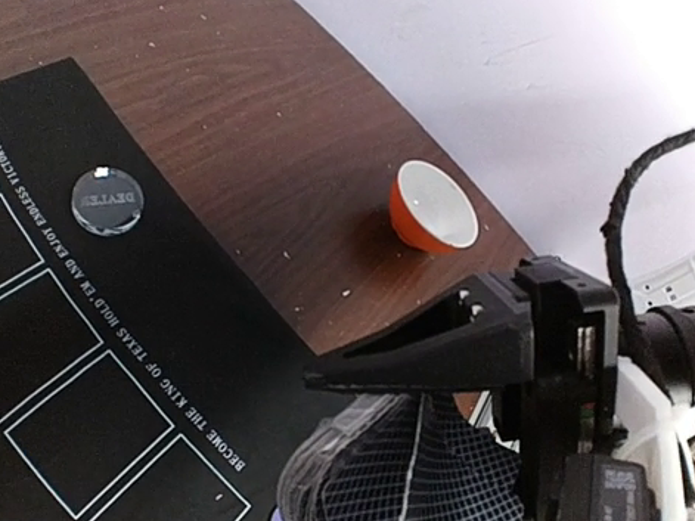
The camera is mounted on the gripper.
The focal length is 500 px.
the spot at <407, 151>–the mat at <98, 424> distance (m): 0.533
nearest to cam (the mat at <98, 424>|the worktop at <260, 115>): mat
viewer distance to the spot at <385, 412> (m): 0.144
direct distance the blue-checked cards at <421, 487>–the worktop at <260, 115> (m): 0.485
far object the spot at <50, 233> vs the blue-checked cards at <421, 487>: spot at <50, 233>
